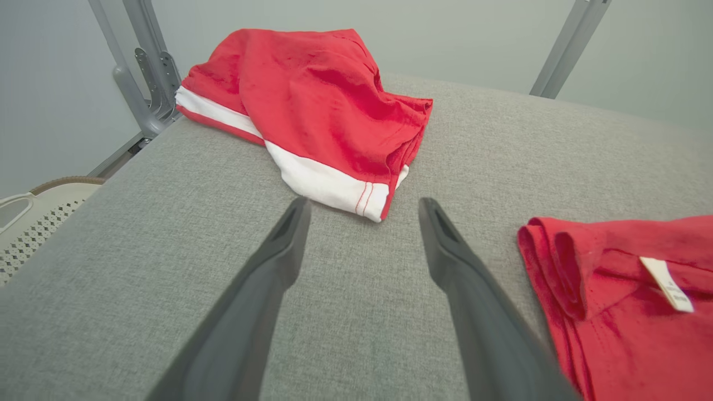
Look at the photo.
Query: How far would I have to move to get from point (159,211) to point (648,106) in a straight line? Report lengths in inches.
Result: Close to 40.2 inches.
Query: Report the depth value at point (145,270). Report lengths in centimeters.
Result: About 16.9 centimeters.
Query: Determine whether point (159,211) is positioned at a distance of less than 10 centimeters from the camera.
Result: no
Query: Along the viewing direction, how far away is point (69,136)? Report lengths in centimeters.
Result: 54.0 centimeters.
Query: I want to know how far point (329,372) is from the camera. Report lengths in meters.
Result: Close to 0.139 meters.
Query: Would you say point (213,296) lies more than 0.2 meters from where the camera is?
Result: no
